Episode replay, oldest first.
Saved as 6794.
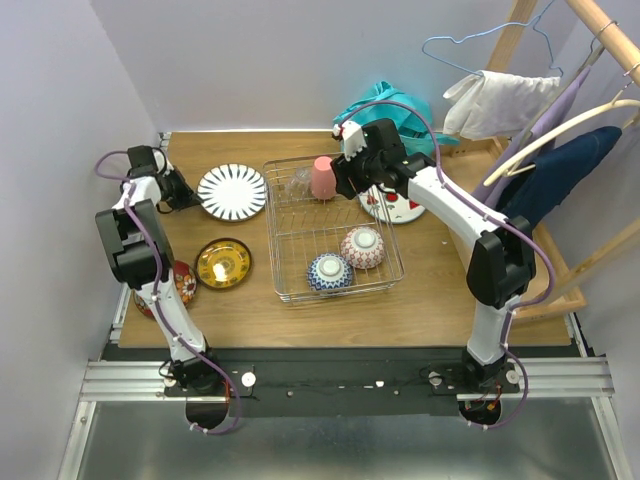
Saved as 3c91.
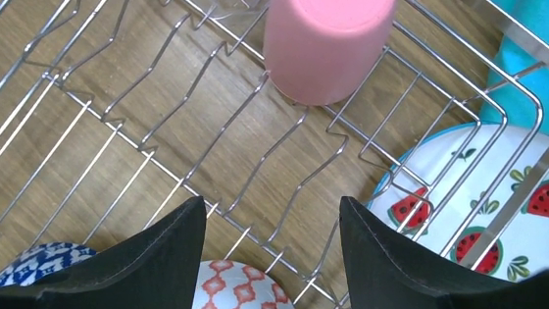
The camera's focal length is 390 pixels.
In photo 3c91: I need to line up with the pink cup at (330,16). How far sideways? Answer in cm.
right: 2.7 cm
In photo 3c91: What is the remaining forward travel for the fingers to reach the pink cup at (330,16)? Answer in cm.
8.2 cm
